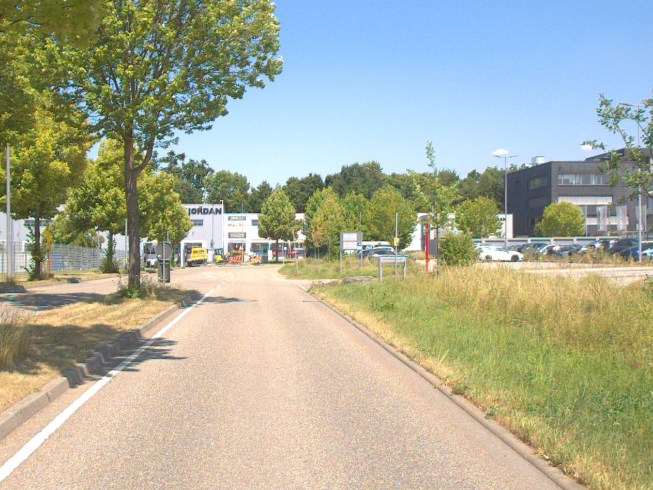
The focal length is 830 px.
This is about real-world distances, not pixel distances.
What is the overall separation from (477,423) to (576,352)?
3850 millimetres

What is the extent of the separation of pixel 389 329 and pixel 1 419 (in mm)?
9188

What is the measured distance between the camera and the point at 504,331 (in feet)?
42.3

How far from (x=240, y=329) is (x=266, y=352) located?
148 inches

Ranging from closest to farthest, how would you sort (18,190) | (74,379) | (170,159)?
(74,379)
(170,159)
(18,190)

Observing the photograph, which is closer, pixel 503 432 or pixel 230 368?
pixel 503 432

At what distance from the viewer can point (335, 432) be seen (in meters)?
6.97

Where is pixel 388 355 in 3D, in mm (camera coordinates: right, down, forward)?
(887, 1513, 12090)

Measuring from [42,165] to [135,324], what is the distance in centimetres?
2019

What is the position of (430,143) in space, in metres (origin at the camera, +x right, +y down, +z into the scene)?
(3.46, -3.23, 28.13)

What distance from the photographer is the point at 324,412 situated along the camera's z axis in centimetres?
777

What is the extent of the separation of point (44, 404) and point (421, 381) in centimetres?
432

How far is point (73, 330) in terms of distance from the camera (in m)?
13.8

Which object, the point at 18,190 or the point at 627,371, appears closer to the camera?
the point at 627,371

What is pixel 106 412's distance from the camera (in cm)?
761

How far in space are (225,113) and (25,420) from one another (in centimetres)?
1734

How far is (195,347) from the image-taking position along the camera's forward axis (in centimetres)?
1277

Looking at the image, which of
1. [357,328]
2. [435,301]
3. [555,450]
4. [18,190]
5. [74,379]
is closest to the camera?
[555,450]

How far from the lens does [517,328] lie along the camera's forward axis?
12.4 meters

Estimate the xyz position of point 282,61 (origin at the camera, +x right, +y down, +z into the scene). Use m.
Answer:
(-1.24, -4.83, 23.07)

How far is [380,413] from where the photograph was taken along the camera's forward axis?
784 centimetres

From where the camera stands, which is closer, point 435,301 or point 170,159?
point 435,301

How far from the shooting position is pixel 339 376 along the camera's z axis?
391 inches
